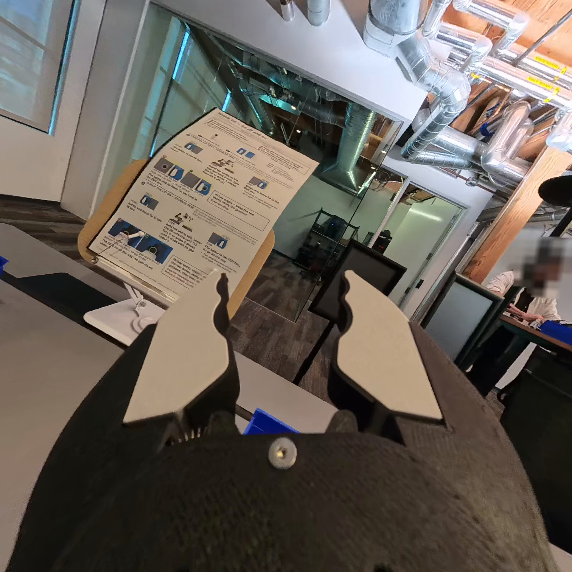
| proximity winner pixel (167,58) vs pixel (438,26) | Pixel (438,26). |
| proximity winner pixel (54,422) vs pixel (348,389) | Pixel (348,389). |
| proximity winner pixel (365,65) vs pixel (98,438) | Pixel (98,438). |
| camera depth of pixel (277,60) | 2.40 meters. |
